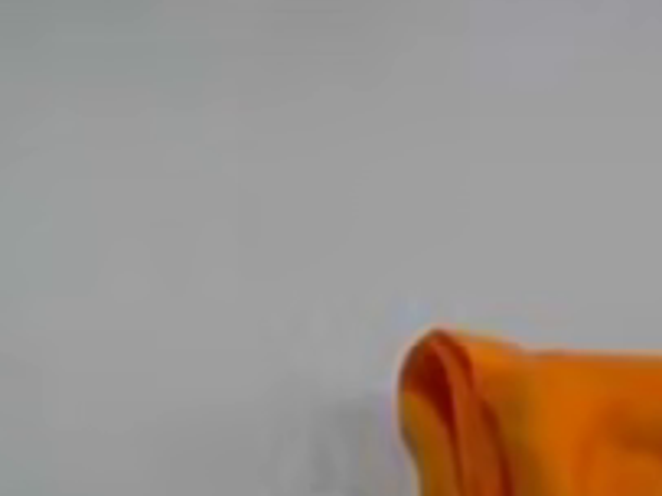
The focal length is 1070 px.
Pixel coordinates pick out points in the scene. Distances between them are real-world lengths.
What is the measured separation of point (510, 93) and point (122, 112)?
148mm

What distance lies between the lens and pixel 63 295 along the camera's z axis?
0.302m

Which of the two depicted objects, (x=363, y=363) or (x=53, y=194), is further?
(x=53, y=194)

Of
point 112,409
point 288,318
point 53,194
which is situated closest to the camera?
point 112,409

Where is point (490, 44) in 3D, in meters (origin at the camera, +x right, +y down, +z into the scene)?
(0.070, -0.088, 0.463)

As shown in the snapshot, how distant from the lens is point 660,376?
267 mm

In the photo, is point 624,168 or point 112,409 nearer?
point 112,409

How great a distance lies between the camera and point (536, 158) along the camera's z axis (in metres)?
0.378

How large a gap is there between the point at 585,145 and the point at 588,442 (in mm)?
158

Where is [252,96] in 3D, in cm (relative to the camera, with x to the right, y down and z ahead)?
(-2.8, -5.6, 40.9)

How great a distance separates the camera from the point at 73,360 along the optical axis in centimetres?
27.8

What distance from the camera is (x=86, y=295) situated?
0.302 meters

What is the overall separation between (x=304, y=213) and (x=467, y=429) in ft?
0.348

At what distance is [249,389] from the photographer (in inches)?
10.64

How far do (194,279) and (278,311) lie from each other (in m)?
0.028

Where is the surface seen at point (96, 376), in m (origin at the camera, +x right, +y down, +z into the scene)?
(-0.057, 0.032, 0.273)

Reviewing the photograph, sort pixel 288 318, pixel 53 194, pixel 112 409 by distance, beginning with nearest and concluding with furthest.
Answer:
pixel 112 409, pixel 288 318, pixel 53 194

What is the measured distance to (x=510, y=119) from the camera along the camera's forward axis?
40.3 centimetres

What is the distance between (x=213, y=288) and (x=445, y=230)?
7.6cm

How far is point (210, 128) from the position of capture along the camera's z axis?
38.4 cm

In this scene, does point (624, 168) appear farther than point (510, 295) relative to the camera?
Yes

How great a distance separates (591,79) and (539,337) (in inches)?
7.17

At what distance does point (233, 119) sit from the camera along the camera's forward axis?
39.3cm
